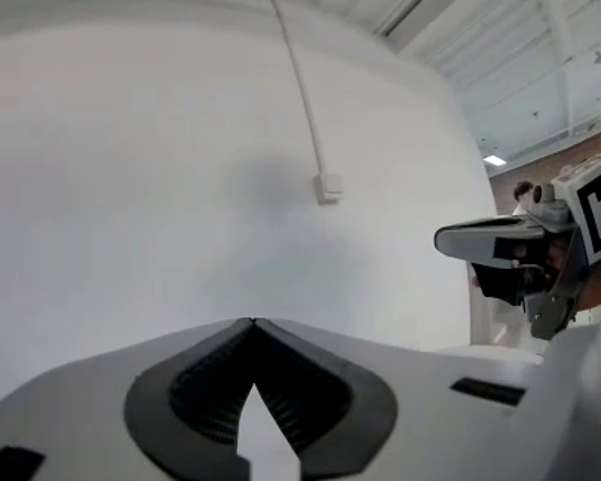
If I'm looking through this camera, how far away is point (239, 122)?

61.6 cm

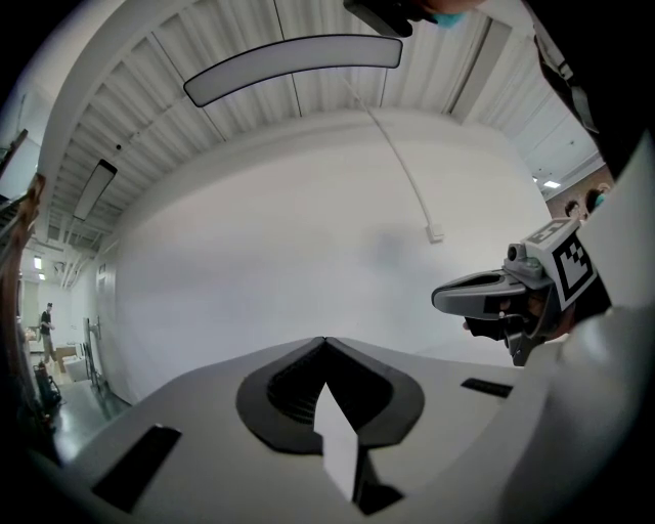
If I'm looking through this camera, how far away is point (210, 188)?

91.9 cm

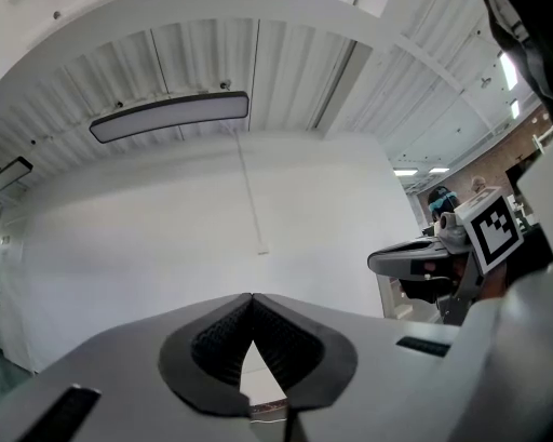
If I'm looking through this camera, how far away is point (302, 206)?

143.1 cm

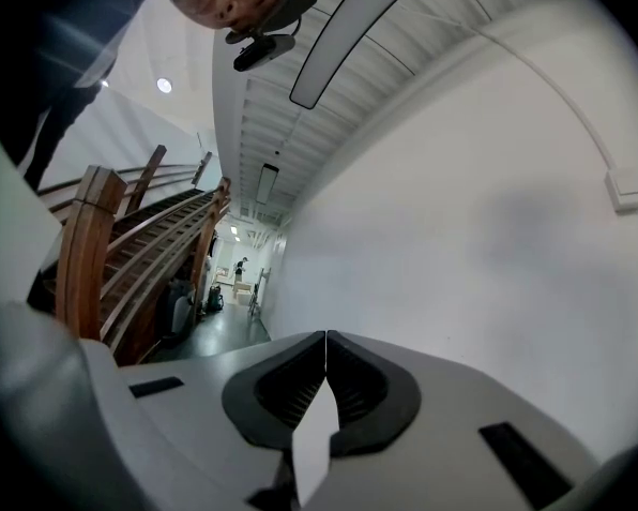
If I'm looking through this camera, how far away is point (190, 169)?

326.6 cm

